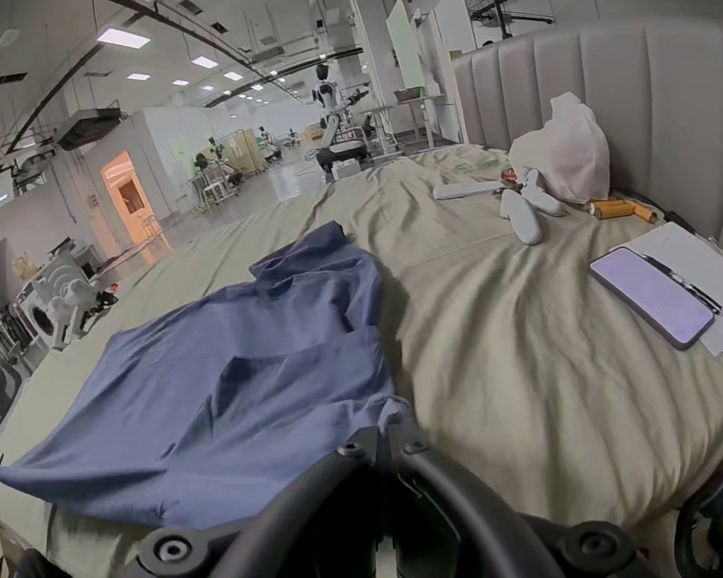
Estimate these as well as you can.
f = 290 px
How far is the shirt at (224, 376) located from the stuffed toy at (553, 173)?
=> 57.4 cm
Depth to the stuffed toy at (553, 173), please.
=> 40.7 cm
Let me know the depth of pixel (286, 93).
=> 614.3 cm
Can you tell me whether pixel (152, 159) or the shirt at (224, 376) is closer to the camera?
=> the shirt at (224, 376)
In this image, which is closer: pixel (143, 185) or pixel (523, 124)?
=> pixel (523, 124)
Please compute the straight-line distance between pixel (143, 361) and pixel (143, 185).
=> 753.2 cm
How far away from the viewer does pixel (534, 77) sit?
=> 50.4 cm
